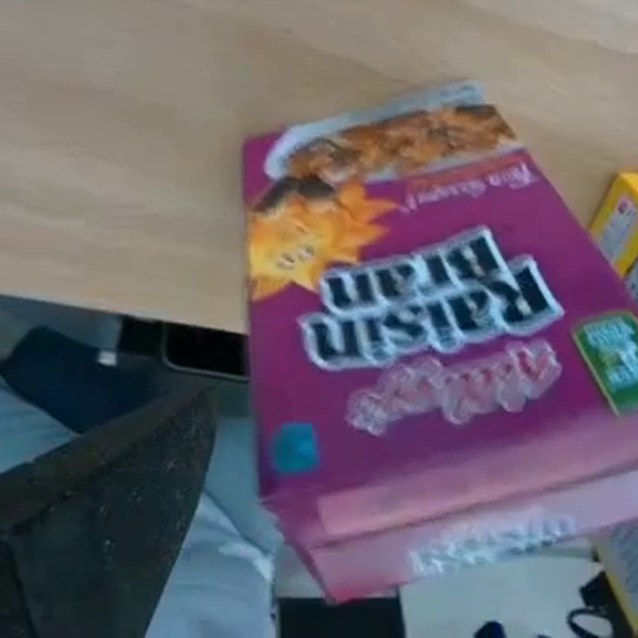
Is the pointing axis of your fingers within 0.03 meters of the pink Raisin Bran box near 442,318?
Yes
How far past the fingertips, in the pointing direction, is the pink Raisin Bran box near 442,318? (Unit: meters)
0.012 meters
